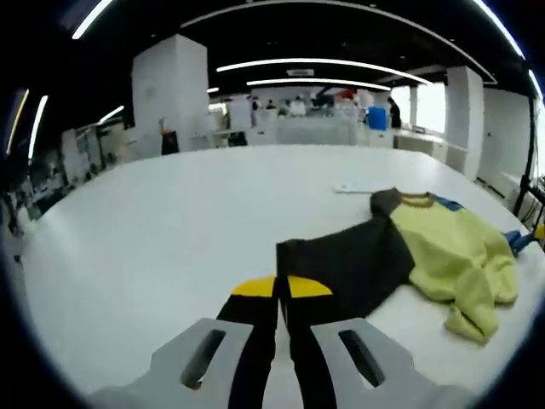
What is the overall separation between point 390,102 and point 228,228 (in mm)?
5309

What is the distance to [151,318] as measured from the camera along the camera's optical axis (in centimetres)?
13.8

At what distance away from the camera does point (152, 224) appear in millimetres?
316

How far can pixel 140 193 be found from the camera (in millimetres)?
478

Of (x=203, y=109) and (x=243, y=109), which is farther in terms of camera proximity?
(x=203, y=109)

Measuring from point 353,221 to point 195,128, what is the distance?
279.0cm

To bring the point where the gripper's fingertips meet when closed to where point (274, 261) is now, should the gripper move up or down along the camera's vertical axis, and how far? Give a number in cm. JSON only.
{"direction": "down", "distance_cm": 3.0}

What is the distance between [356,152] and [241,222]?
677mm

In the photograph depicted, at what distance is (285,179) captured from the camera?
1.634ft

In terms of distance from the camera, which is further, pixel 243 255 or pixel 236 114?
pixel 236 114

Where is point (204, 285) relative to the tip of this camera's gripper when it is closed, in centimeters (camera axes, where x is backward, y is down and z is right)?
(-7.0, 5.4, -9.1)

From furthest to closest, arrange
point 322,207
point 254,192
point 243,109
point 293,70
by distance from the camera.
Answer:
point 293,70
point 243,109
point 254,192
point 322,207

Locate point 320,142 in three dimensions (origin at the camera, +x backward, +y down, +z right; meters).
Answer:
(-1.007, -0.340, 0.238)

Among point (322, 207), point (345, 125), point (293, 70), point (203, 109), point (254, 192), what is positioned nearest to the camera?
point (322, 207)

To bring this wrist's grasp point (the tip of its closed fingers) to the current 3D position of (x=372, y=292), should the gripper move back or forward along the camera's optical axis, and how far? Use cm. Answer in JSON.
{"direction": "forward", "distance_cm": 3.1}

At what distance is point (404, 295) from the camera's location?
0.157 m

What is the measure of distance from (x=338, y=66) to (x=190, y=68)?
4738 mm

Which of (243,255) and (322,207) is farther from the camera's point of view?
(322,207)

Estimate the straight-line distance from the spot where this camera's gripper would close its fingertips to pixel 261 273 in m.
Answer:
0.100

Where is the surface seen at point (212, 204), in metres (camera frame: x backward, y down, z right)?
(-0.388, 0.007, -0.151)

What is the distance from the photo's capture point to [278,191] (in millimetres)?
432

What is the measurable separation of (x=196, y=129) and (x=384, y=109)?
280.3cm

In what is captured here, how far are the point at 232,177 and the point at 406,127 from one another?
4.958 metres

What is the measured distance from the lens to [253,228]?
0.302 metres

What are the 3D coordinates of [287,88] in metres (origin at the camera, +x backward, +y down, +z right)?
(-5.512, -3.968, 0.265)

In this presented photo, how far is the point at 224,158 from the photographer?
0.779m

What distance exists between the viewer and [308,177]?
50.6 centimetres
